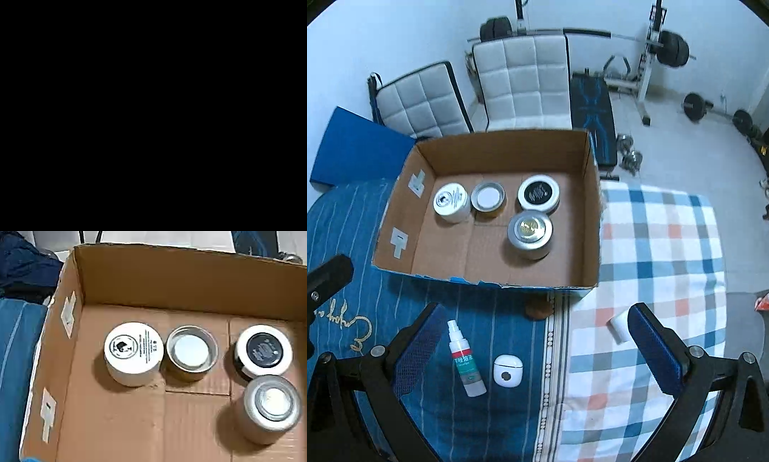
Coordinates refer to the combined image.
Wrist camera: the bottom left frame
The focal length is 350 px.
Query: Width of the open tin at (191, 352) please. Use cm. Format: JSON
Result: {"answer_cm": 6.5}
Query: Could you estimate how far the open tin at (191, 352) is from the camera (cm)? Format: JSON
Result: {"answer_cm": 40.9}
